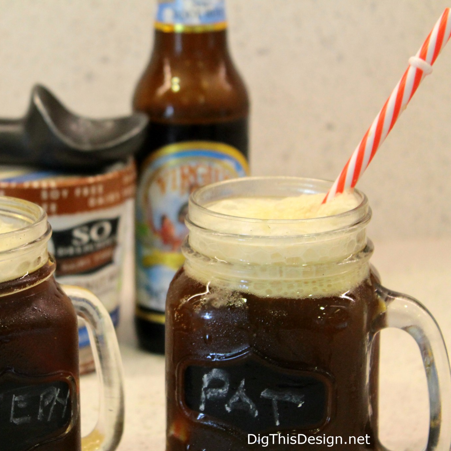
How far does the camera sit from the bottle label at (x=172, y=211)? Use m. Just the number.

0.604

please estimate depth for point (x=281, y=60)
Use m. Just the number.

0.759

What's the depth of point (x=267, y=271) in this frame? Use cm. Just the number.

40.7

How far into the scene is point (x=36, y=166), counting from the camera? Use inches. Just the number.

23.9

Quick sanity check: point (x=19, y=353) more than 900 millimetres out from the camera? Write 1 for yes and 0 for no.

0

